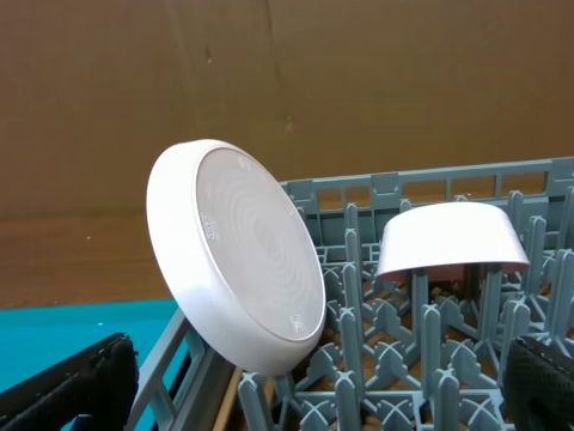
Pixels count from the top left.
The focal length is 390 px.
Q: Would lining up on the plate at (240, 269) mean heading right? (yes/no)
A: No.
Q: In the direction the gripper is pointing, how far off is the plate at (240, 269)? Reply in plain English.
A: The forward distance from the fingertips along the approach axis to the plate at (240, 269) is 133 mm.
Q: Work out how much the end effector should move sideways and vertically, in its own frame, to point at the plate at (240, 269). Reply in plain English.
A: The sideways and vertical offset from the gripper's axis to the plate at (240, 269) is 49 mm to the left and 61 mm down.
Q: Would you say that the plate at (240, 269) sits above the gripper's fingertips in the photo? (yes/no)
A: Yes.
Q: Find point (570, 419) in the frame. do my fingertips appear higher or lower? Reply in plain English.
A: In the frame, the fingertips appear higher than point (570, 419).
